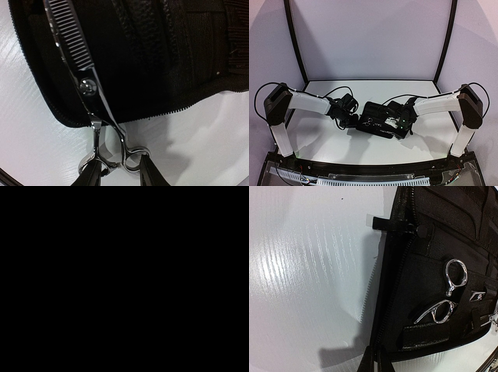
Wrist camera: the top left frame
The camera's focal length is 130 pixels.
To land the fingertips on the case at (163, 57), translate the gripper 2.3cm right, 7.5cm up and 0.9cm forward.
